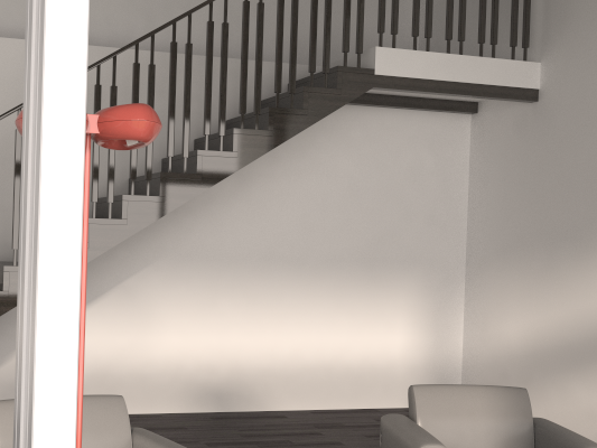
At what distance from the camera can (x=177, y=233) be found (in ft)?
27.0

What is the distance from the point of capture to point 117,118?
2311mm

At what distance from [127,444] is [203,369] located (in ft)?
12.4

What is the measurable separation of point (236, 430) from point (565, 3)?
167 inches

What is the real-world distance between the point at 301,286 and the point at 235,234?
0.76 metres

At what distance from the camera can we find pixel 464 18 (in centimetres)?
814

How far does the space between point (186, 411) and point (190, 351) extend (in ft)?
1.67

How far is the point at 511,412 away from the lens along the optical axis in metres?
5.45

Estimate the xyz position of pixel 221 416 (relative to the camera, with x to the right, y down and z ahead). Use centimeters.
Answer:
(-64, 160, 818)

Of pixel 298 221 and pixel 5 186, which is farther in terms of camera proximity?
pixel 298 221

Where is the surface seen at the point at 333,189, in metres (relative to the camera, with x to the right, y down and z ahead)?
(0.30, -0.30, 8.78)

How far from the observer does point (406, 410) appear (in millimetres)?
8914

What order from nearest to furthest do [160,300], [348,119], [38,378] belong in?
[38,378]
[160,300]
[348,119]

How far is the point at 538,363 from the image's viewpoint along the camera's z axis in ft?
27.1

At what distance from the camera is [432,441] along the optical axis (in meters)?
4.79

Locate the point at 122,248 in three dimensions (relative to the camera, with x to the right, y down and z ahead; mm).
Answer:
(-1440, 197, 8042)

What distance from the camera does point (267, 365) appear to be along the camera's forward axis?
853cm

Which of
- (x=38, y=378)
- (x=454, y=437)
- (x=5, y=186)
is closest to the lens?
(x=38, y=378)

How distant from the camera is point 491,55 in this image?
9.07m

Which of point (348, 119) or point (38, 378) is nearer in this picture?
point (38, 378)

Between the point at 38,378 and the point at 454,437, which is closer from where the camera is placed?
the point at 38,378

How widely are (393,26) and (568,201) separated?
1930 millimetres

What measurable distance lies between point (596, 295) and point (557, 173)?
3.50 ft
